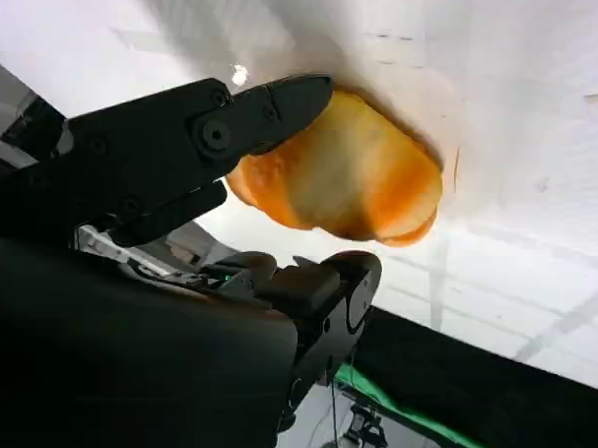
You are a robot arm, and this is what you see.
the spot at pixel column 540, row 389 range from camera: 63.2 cm
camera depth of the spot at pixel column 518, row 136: 12.8 cm
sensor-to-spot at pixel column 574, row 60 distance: 9.5 cm
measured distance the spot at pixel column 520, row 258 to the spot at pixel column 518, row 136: 10.0 cm
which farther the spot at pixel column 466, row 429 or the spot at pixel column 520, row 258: The spot at pixel column 466, row 429
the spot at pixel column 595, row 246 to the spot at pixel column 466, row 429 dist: 62.4 cm
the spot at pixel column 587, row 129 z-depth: 11.2 cm
